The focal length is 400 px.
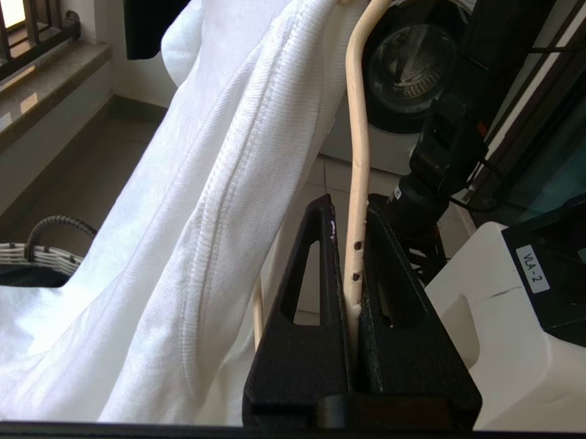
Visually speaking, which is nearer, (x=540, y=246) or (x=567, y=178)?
(x=540, y=246)

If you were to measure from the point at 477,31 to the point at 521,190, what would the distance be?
4.739ft

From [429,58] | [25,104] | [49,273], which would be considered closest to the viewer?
[49,273]

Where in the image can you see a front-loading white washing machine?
(403, 79)

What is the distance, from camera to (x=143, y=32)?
688 mm

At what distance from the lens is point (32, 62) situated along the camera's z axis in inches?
41.91

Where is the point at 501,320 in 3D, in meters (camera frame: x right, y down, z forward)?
(0.139, 0.067, 0.258)

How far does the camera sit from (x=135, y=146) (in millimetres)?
1398

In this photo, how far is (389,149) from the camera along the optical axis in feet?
5.293

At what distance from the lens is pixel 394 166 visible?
1659mm

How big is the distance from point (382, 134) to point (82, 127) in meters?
1.054

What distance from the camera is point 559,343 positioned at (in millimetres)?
218

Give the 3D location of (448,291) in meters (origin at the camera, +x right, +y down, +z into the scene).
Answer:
(0.132, 0.061, 0.333)

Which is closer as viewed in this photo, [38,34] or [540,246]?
[540,246]

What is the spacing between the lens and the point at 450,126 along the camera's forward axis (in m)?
0.514

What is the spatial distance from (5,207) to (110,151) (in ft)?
1.419

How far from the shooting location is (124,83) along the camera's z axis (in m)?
1.408

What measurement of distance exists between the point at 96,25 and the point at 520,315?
1.408m
